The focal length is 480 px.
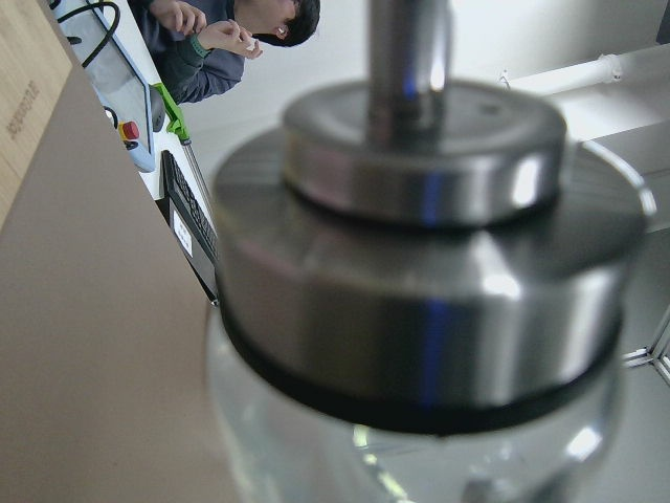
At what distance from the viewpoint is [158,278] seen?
0.58 meters

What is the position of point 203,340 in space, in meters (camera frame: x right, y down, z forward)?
(-0.192, 0.130, 0.700)

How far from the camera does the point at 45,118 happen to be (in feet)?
1.22

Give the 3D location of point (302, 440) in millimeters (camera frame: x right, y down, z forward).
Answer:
(-19, 107, 271)

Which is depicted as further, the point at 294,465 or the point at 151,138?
the point at 151,138

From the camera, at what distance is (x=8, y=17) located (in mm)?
353

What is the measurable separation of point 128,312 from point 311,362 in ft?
0.95

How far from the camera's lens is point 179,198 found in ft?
3.27

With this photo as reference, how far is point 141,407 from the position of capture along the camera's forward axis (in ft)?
1.50

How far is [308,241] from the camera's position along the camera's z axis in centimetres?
28.1

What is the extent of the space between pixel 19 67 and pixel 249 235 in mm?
225

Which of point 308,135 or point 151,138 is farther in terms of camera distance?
point 151,138

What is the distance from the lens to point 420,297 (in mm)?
248

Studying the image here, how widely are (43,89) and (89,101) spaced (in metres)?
0.12

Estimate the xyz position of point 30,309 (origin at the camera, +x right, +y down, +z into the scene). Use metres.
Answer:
(-0.207, 0.040, 0.327)

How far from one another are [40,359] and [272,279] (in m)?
0.18

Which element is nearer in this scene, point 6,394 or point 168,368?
point 6,394

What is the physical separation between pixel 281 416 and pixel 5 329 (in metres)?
0.18

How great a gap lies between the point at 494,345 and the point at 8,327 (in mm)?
293

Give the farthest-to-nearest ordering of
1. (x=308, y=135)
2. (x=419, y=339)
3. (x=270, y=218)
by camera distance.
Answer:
1. (x=308, y=135)
2. (x=270, y=218)
3. (x=419, y=339)

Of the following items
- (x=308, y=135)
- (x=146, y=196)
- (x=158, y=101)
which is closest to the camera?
(x=308, y=135)

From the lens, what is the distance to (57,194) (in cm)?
39.5

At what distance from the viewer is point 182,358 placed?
595mm
